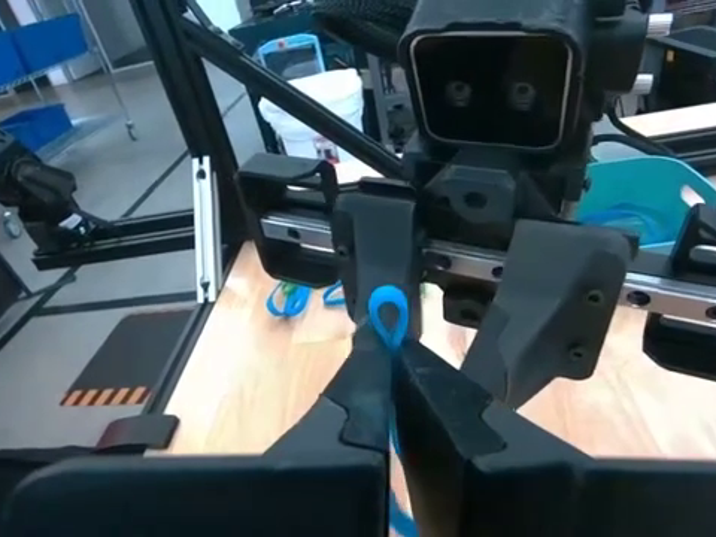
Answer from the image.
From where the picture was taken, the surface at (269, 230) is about 19.7 centimetres away.
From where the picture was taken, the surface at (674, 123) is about 59.6 centimetres away.
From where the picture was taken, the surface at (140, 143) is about 410.4 centimetres away.
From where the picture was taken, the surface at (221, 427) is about 33.9 centimetres away.
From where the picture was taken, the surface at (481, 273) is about 16.5 centimetres away.
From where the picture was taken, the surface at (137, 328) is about 191.2 centimetres away.
